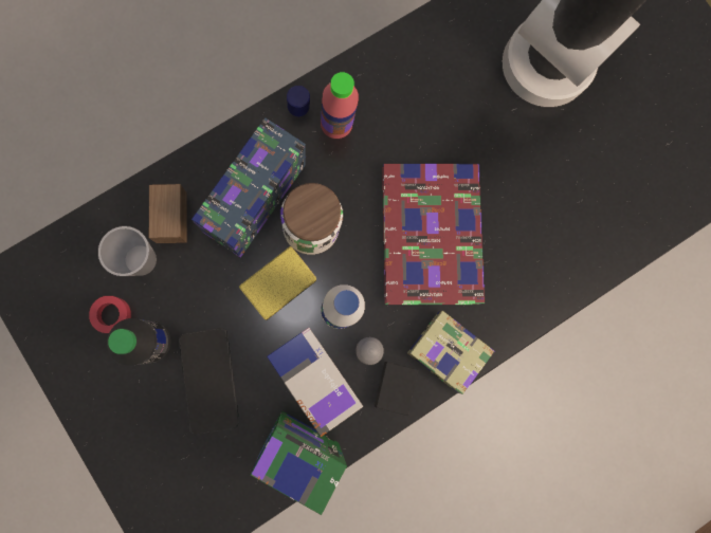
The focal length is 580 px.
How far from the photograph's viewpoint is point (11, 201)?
1.648 m

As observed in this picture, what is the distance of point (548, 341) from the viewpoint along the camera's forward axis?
5.691 ft

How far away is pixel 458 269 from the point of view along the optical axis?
2.789ft

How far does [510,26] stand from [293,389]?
655mm

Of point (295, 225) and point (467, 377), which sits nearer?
point (295, 225)

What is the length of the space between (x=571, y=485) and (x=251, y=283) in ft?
4.280

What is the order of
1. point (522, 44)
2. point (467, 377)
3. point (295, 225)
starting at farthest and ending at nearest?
point (522, 44) → point (467, 377) → point (295, 225)

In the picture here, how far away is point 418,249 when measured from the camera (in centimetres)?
84.9

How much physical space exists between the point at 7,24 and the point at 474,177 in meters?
1.628

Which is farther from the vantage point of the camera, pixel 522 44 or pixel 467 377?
pixel 522 44

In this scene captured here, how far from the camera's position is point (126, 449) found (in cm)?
79.0

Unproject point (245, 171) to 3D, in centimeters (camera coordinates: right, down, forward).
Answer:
(-14.6, -12.6, 76.3)

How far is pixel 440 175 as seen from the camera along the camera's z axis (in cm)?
86.7

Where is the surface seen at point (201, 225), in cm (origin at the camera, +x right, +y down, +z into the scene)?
(-20.2, -5.4, 74.9)

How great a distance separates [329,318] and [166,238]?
265mm

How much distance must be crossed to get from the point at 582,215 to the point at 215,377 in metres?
0.596

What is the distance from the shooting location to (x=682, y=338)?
5.812 feet

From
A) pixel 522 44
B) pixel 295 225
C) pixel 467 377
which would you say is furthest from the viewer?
pixel 522 44

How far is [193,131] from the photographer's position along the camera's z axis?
1726 millimetres

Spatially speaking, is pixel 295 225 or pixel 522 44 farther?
pixel 522 44

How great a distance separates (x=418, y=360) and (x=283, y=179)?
1.035ft

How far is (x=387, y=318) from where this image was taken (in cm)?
84.8

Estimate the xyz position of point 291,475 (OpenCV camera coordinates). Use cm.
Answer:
(-7.3, 23.6, 65.0)
